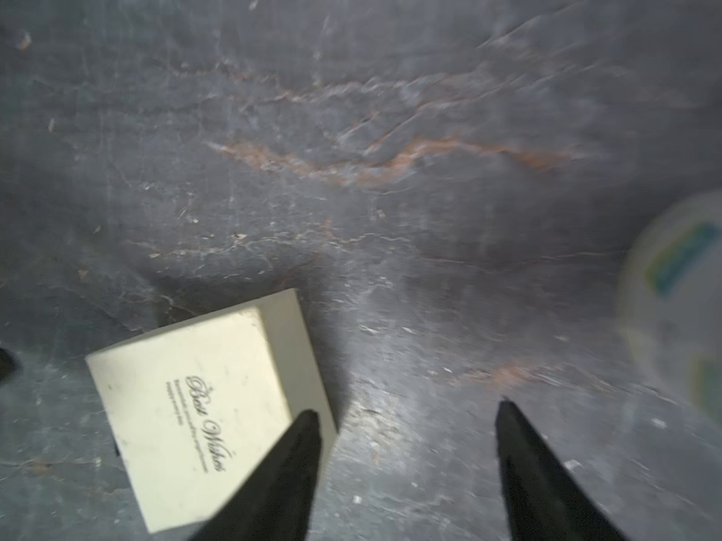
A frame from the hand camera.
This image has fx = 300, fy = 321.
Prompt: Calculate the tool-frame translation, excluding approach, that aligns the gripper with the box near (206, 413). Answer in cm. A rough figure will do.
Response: 8 cm left, 2 cm down

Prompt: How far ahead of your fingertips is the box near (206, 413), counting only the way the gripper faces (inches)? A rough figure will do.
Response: Roughly 1 in

